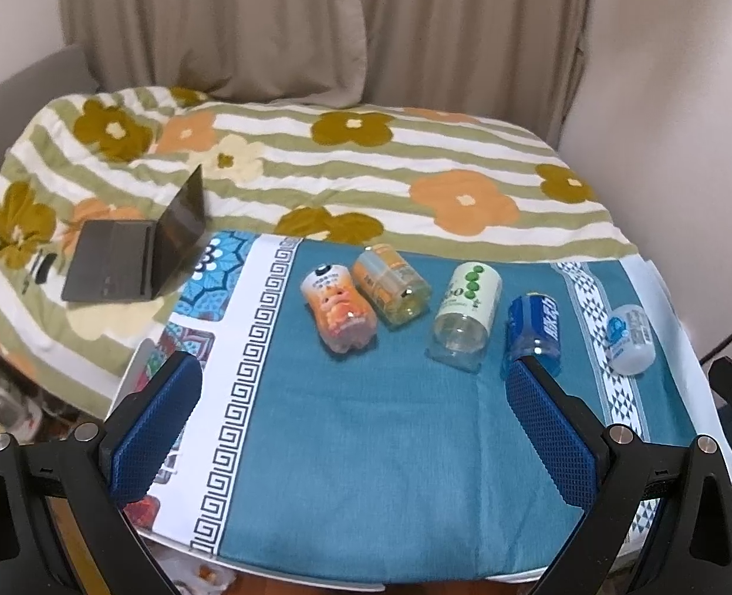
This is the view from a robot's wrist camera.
shallower of the spot at pixel (233, 478) and the spot at pixel (162, 95) - The spot at pixel (233, 478).
pixel of the blue tablecloth - (358, 451)
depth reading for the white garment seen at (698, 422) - No white garment visible.
the spot at pixel (436, 481) camera depth - 30.4 cm.
deeper of the open laptop seen at (140, 251) and the spot at pixel (530, 23) - The spot at pixel (530, 23).
